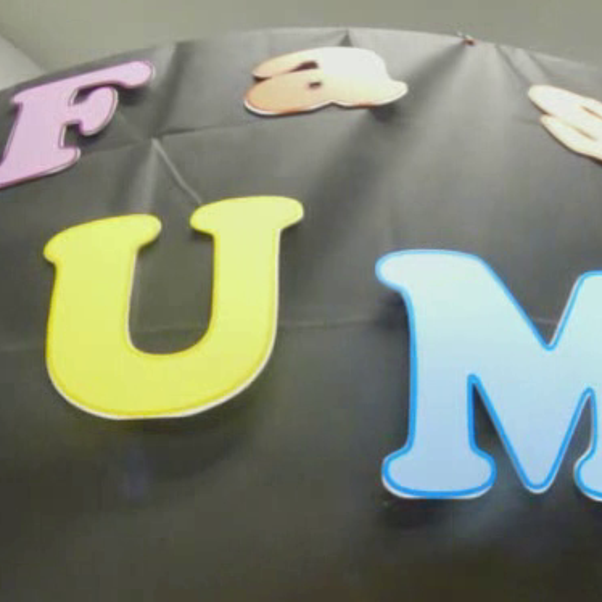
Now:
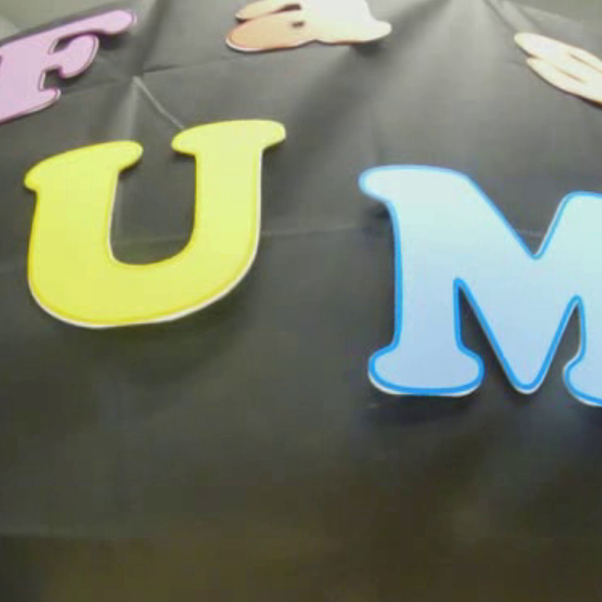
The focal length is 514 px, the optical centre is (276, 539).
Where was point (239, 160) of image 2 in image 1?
[257, 242]
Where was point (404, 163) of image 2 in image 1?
[420, 246]
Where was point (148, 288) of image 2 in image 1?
[166, 381]
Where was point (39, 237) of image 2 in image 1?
[58, 317]
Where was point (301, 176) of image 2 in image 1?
[318, 255]
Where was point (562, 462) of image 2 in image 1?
[571, 558]
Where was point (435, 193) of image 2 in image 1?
[450, 282]
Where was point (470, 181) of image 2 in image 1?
[485, 263]
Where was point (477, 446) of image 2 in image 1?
[488, 542]
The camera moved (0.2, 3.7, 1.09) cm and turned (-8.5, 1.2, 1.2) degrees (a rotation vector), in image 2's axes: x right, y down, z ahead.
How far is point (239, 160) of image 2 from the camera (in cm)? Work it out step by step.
Same point in image 1: (257, 242)
Lens distortion: too large to triangulate
Depth ~ 45.7 cm
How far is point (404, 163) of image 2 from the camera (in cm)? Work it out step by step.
Same point in image 1: (420, 246)
Lens distortion: too large to triangulate
Depth ~ 44.4 cm
